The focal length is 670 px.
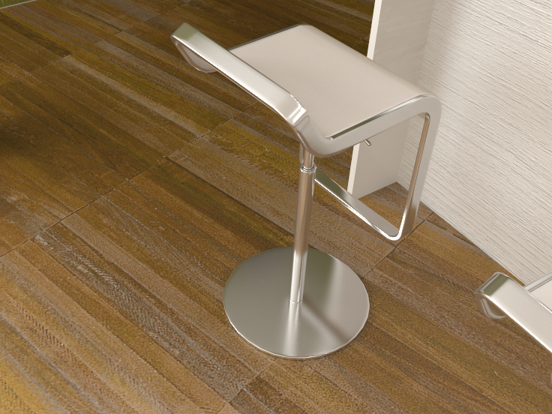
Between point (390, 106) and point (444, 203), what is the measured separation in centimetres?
91

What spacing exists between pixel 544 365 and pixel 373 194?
2.58ft

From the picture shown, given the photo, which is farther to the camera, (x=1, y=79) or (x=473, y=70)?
(x=1, y=79)

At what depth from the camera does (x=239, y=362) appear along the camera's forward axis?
176 centimetres

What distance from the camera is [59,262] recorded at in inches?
78.6

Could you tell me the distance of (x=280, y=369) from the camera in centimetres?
174

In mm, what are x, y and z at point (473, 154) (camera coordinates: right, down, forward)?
(582, -153, 2002)

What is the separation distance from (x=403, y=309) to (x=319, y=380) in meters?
0.36

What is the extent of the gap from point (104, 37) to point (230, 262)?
1.55 metres

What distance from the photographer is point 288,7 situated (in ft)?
11.0

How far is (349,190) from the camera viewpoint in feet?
7.37

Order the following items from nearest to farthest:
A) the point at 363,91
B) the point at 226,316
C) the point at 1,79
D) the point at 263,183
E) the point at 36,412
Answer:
the point at 363,91 → the point at 36,412 → the point at 226,316 → the point at 263,183 → the point at 1,79

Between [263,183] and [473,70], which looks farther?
[263,183]

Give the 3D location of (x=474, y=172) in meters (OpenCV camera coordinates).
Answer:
(0.59, -0.10, 2.02)

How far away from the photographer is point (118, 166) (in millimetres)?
2363

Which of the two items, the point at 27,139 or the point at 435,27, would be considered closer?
the point at 435,27

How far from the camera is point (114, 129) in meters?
2.53

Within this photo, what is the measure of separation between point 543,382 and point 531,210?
47 cm

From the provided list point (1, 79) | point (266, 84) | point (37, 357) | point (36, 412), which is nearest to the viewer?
point (266, 84)

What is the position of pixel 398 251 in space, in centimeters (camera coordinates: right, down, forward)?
(38, 14, 209)

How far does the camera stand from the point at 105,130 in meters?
2.52

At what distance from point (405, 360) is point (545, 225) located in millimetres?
540

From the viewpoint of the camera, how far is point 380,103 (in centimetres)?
136
